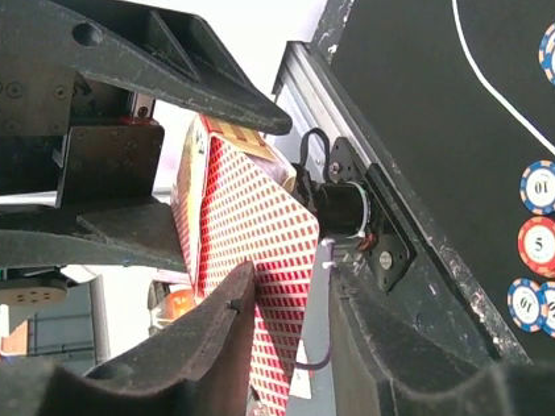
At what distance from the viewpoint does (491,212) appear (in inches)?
16.66

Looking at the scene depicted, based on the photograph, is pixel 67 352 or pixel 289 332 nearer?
pixel 289 332

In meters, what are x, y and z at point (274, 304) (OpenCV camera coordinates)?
(-0.001, 0.027, 0.143)

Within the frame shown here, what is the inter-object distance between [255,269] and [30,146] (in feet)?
0.418

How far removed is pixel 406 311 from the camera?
0.535 metres

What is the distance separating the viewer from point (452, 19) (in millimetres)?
459

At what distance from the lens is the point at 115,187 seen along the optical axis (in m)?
0.247

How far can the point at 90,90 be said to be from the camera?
0.741 feet

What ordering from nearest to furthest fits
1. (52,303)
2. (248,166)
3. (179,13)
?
(248,166) → (179,13) → (52,303)

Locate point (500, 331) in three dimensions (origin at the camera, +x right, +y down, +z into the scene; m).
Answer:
(0.186, 0.103, 0.422)

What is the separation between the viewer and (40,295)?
0.523m

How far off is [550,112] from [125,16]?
30.4 cm

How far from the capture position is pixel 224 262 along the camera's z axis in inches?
6.80

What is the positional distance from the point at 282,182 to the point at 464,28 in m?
0.363

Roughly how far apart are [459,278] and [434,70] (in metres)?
0.197

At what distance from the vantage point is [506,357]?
41.7cm

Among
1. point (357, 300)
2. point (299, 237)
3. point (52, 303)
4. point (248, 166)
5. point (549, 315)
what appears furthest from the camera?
point (52, 303)

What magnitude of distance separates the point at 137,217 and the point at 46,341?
2.410 m

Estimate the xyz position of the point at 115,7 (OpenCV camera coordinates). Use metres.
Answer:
(-0.066, -0.082, 0.212)

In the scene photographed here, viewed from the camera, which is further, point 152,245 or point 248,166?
point 152,245

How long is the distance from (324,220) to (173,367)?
1.596 feet

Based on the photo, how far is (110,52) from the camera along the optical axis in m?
0.188

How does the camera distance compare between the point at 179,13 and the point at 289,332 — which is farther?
the point at 179,13
